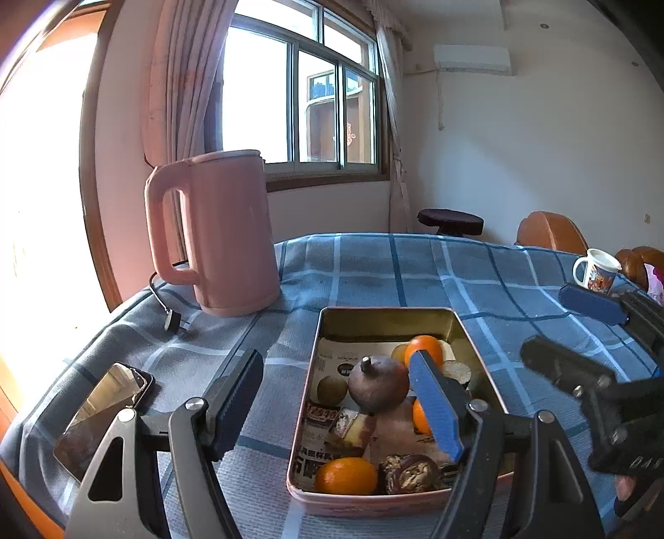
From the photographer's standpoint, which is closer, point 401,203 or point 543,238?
point 543,238

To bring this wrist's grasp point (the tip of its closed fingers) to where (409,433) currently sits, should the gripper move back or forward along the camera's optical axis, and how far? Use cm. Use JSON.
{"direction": "forward", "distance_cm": 4.5}

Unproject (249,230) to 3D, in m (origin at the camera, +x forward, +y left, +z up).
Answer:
(0.326, 0.114, 0.075)

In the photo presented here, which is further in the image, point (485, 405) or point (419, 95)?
point (419, 95)

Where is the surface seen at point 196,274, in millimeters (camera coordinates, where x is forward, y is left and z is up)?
(318, 191, 16)

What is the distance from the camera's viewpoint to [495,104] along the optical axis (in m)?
1.61

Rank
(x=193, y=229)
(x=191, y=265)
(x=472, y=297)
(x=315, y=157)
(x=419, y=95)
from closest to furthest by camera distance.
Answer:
(x=193, y=229) < (x=191, y=265) < (x=472, y=297) < (x=315, y=157) < (x=419, y=95)

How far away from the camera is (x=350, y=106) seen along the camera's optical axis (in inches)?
70.73

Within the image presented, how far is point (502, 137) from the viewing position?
173.9cm

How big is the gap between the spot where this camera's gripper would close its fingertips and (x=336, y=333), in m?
0.16

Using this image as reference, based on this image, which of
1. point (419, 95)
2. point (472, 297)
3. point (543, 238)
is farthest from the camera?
point (419, 95)

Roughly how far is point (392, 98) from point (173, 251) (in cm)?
223.4

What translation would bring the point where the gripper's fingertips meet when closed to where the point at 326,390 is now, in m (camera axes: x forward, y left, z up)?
(0.077, 0.006, -0.056)

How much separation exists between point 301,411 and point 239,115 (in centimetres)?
137.2

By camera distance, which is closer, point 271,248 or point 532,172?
point 271,248

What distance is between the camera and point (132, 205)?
0.69 meters

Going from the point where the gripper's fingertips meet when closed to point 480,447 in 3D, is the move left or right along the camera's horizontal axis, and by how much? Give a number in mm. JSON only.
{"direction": "right", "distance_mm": 42}

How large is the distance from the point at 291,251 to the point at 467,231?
196.3cm

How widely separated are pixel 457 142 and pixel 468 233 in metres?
0.99

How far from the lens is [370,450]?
165 mm

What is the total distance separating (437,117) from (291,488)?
2876mm

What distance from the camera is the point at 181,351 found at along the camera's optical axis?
0.26m

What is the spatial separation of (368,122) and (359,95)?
293 millimetres

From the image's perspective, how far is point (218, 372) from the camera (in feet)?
0.76

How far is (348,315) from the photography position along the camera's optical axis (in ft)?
0.91

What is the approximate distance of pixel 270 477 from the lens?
5.56 inches

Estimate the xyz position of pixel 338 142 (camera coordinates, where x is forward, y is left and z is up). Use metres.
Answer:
(1.725, -0.034, 1.088)
